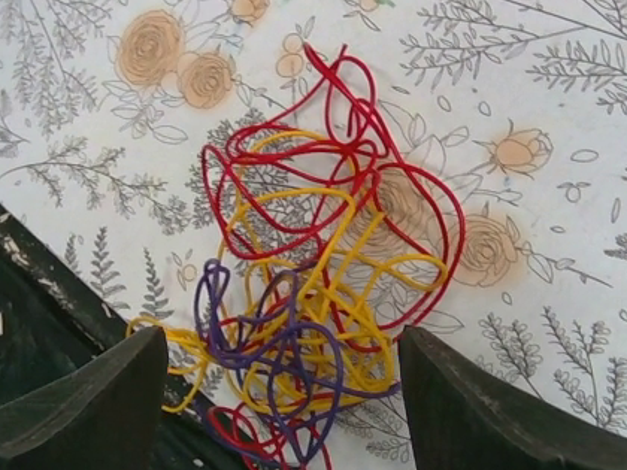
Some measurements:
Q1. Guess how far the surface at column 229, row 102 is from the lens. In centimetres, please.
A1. 26.9 centimetres

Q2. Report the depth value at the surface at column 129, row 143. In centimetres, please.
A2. 28.7 centimetres

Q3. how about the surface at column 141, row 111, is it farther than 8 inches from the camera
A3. yes

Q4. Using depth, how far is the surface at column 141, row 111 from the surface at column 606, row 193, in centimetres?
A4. 20.8 centimetres

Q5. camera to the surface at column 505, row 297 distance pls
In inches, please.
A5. 8.4 inches

